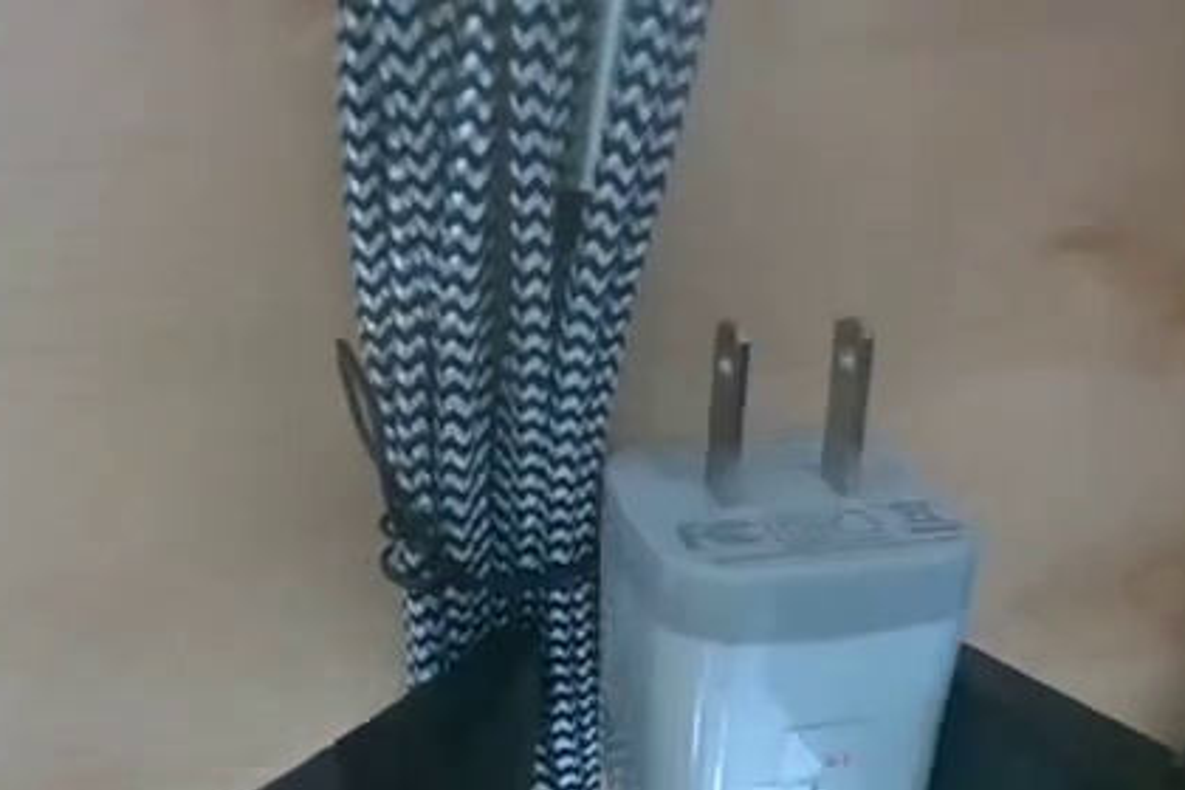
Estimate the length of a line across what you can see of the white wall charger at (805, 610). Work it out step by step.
Real span ≈ 3.3 cm
Edge pixels: (605, 610), (966, 610)
Span in the image = 966 - 605 = 361 px
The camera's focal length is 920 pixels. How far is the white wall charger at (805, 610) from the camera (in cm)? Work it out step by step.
Distance from the camera = focal length × real span / span in the image = 920 × 3.3 / 361 = 8.4 cm
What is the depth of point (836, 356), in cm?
9.6
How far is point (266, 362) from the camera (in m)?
0.082
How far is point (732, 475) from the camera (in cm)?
8.8
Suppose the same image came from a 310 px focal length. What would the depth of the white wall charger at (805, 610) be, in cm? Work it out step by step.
Distance from the camera = focal length × real span / span in the image = 310 × 3.3 / 361 = 2.8 cm
